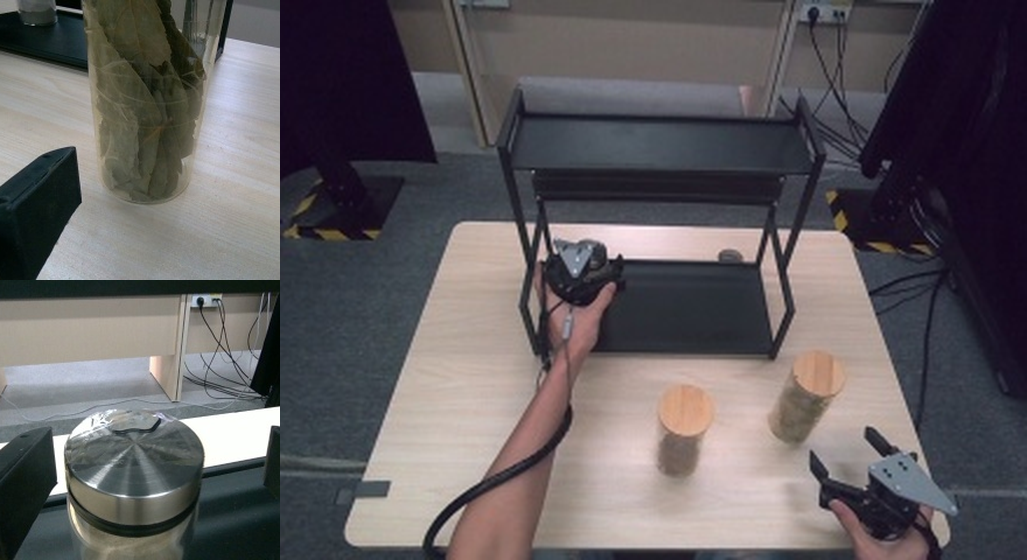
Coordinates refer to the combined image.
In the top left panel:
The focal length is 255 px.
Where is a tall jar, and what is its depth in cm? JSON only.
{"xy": [147, 99], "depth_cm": 12.1}
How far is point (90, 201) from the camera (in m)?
0.16
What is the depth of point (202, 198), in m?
0.17
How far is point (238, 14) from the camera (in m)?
1.51
